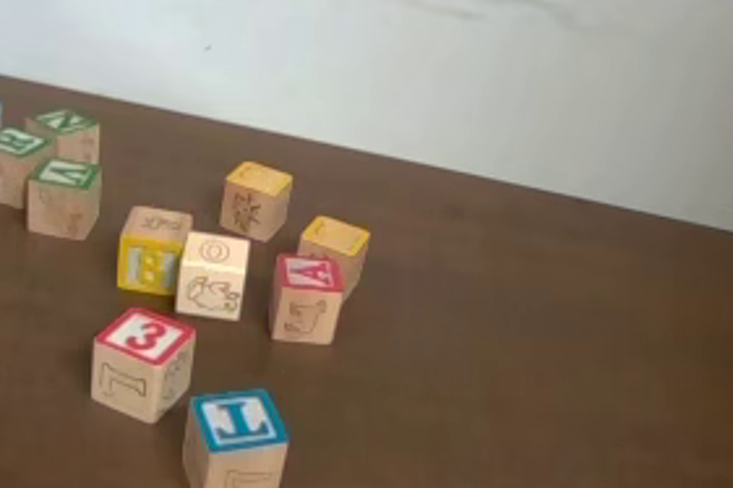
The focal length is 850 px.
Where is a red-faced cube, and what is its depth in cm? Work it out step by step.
Position in the image: (147, 345)
Edges: (125, 412), (157, 315)
Size in pixels = sqrt((157 - 125)^2 + (412 - 315)^2) = 102 px
Actual size ≈ 4.0 cm
Distance from the camera = focal length * actual size / size in pixels = 850 * 4.0 / 102 = 33.3 cm
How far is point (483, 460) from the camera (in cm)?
36.7
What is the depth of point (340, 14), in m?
0.57
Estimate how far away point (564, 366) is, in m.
0.44
